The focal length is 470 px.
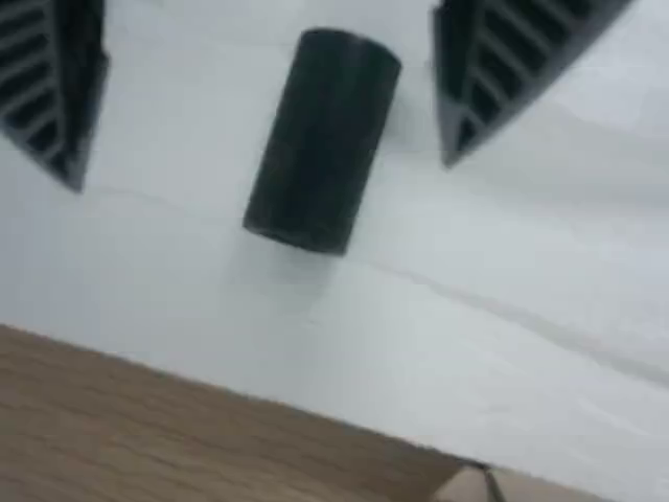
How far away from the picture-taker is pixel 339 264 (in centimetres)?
17.6

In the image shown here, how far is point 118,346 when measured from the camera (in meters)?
0.182

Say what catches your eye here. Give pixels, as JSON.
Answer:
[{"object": "short black cylindrical sleeve", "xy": [322, 141]}, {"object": "wooden counter", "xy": [158, 440]}]
